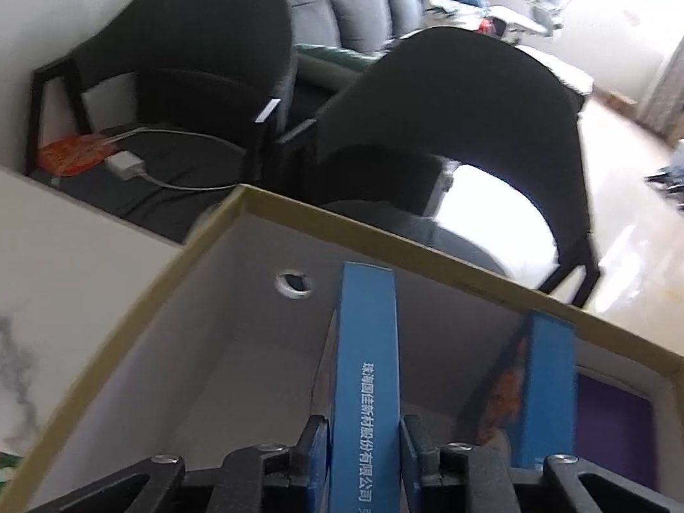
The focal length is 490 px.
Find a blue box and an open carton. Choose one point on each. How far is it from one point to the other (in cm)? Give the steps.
Blue box: pixel (366, 358), depth ≈ 14.4 cm
Open carton: pixel (120, 336), depth ≈ 15.3 cm
Offset across the image ≈ 8.5 cm
Depth offset = 15.3 - 14.4 = 0.9 cm
Total distance = √(offset across the image² + depth offset²) = √(8.5² + 0.9²) = 8.5 cm
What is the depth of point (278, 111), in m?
0.74
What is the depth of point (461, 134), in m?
0.81
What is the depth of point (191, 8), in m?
0.80
